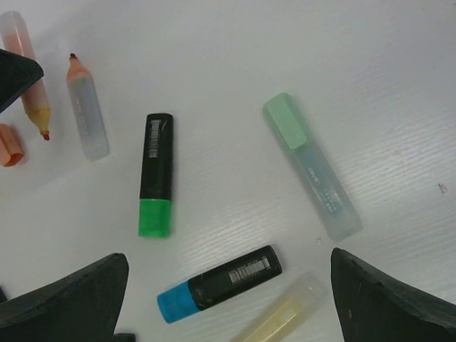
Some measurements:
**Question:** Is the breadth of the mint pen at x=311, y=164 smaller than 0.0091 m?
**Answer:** Nope

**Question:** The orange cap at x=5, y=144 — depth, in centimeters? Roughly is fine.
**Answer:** 34 cm

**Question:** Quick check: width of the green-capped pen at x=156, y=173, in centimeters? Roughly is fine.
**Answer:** 3 cm

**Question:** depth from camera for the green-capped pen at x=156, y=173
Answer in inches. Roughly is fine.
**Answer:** 12 in

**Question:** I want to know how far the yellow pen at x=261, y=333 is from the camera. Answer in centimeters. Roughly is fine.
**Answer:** 27 cm

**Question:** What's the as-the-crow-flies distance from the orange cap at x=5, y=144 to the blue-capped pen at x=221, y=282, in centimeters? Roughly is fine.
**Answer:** 26 cm

